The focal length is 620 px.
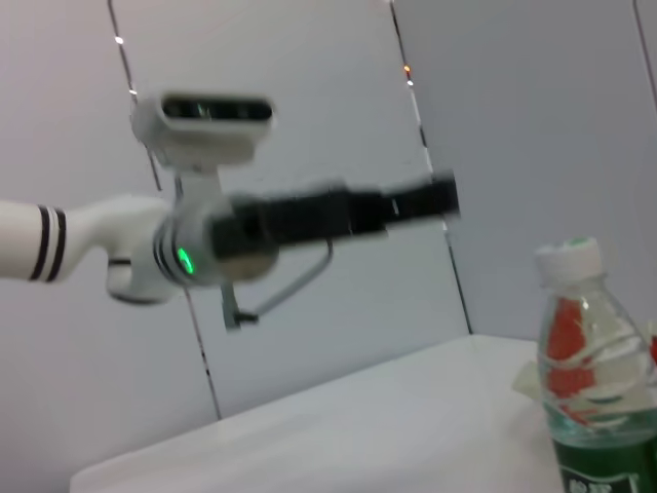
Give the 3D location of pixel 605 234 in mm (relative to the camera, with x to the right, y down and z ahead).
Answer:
(300, -15, 697)

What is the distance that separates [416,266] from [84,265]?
477mm

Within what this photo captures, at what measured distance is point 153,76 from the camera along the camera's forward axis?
84.8cm

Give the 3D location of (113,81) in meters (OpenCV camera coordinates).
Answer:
(-0.294, -0.221, 0.832)

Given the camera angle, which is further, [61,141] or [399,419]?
[61,141]

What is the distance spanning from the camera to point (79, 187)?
814 millimetres

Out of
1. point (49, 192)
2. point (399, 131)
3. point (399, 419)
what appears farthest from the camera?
point (399, 131)

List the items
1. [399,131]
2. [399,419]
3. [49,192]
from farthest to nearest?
[399,131]
[49,192]
[399,419]

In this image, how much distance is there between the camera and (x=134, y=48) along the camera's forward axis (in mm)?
841

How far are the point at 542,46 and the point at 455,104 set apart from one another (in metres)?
0.183

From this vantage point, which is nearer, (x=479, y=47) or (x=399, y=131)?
(x=479, y=47)

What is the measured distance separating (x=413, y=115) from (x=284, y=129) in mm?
208

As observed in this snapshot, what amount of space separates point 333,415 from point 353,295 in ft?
0.759

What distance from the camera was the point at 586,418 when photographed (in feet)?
0.999

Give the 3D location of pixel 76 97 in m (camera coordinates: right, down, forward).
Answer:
(-0.337, -0.196, 0.816)

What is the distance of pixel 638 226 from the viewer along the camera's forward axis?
656 millimetres

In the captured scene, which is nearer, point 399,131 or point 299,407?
point 299,407

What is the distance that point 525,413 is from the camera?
60.5 cm

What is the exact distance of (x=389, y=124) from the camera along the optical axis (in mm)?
956

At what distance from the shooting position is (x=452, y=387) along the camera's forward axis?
29.08 inches

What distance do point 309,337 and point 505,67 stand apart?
453mm

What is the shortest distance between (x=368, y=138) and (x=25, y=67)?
0.472m

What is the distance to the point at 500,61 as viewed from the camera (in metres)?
0.776
